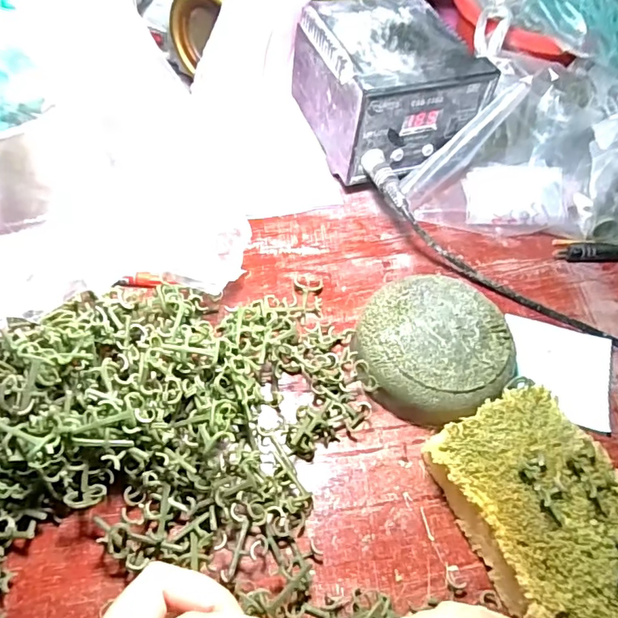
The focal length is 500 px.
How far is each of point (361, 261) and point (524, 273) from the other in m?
0.14

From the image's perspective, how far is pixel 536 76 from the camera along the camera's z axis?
1.470 feet

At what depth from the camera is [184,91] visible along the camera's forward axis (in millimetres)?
382

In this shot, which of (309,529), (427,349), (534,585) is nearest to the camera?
(534,585)

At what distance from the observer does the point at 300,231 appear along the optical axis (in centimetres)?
41.7

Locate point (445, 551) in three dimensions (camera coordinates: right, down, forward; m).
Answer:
(0.081, 0.145, 0.292)

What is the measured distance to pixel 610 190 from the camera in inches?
16.79

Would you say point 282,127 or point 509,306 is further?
point 282,127

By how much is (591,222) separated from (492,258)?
0.09 metres

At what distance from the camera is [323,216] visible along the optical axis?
0.43 m

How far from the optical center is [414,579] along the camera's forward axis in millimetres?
280

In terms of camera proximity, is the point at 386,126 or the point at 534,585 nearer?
the point at 534,585

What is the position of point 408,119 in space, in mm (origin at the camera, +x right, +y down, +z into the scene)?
(76, -145, 410)

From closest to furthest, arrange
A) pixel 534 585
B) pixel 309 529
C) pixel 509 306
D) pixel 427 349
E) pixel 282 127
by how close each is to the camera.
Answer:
1. pixel 534 585
2. pixel 309 529
3. pixel 427 349
4. pixel 509 306
5. pixel 282 127

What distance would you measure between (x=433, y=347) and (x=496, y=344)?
1.70 inches

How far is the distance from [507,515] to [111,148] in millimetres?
339

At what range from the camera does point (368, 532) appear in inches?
11.49

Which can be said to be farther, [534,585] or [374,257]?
[374,257]

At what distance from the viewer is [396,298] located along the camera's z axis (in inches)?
13.69

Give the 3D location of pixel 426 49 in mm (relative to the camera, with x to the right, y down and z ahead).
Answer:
(89, -197, 412)

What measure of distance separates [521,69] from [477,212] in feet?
0.40

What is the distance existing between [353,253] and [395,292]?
7.2 centimetres

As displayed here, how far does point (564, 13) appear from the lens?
458 millimetres
